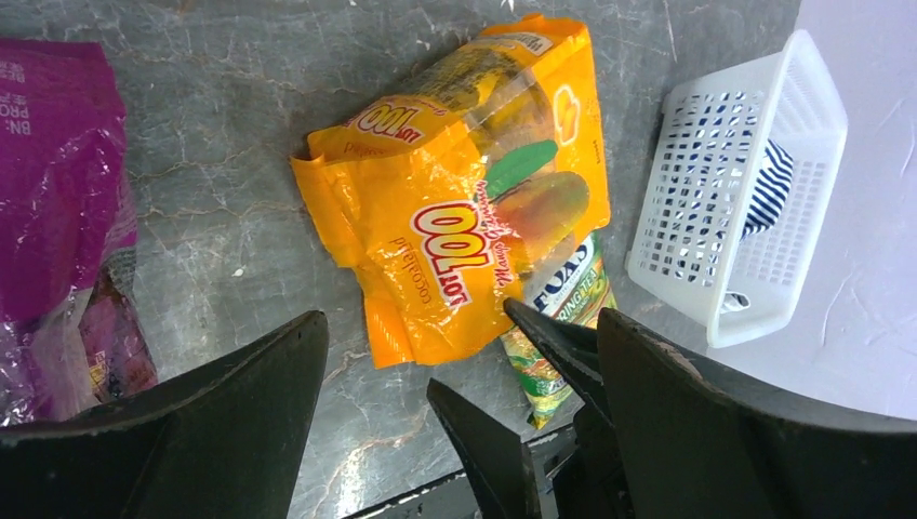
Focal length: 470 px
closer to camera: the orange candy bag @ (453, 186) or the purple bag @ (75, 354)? purple bag
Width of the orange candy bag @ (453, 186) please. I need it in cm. 16.1
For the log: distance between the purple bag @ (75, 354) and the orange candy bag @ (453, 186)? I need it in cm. 13.6
